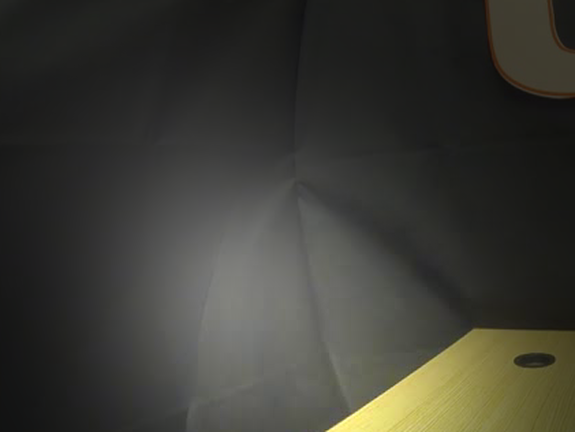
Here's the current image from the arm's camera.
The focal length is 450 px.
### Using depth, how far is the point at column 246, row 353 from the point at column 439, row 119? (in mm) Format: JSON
{"answer_mm": 502}

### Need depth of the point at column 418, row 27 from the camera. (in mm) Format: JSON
{"answer_mm": 674}

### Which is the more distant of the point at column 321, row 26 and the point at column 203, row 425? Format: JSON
{"answer": "point at column 321, row 26"}

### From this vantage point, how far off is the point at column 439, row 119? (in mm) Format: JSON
{"answer_mm": 654}

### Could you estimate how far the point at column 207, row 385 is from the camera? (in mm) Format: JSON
{"answer_mm": 580}

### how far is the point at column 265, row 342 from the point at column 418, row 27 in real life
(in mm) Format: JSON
{"answer_mm": 627}

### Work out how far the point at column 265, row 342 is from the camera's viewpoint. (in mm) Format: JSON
{"answer_mm": 663}

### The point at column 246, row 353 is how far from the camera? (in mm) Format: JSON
{"answer_mm": 638}

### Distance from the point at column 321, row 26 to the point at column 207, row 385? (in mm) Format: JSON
{"answer_mm": 700}

